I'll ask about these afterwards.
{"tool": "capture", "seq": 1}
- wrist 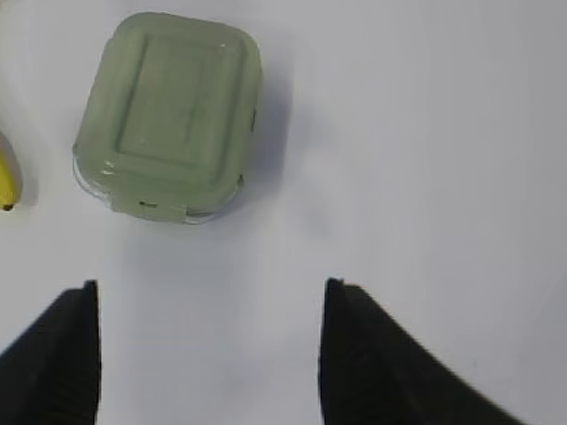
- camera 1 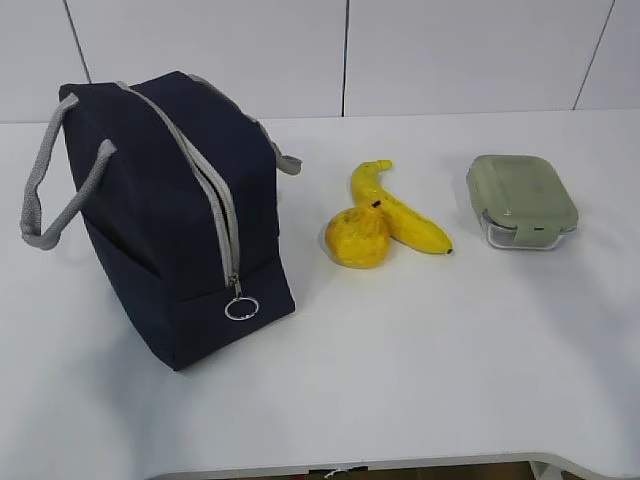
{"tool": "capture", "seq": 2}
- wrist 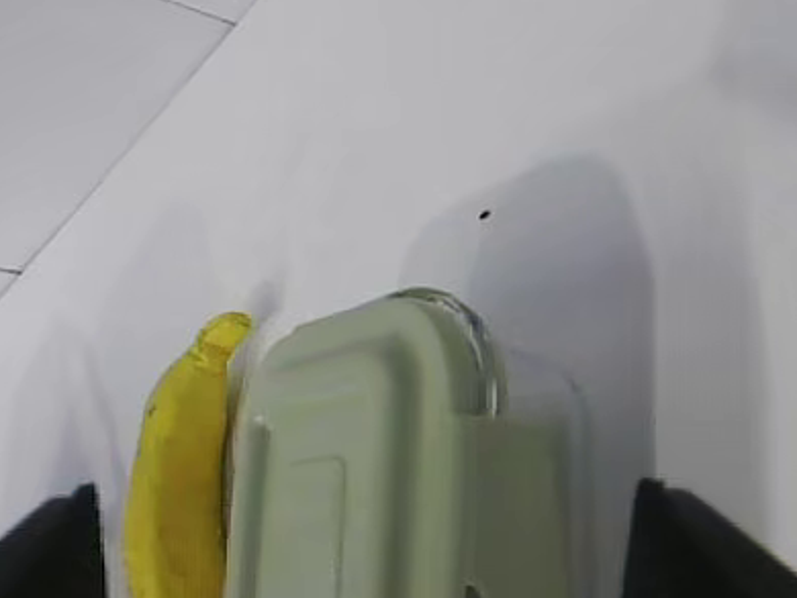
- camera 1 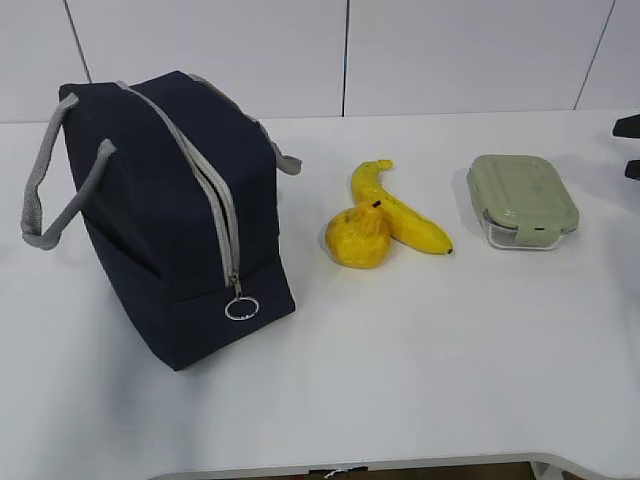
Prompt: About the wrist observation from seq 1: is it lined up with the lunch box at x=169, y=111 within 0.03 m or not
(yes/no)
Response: No.

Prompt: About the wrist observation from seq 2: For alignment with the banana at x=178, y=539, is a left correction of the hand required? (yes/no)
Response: Yes.

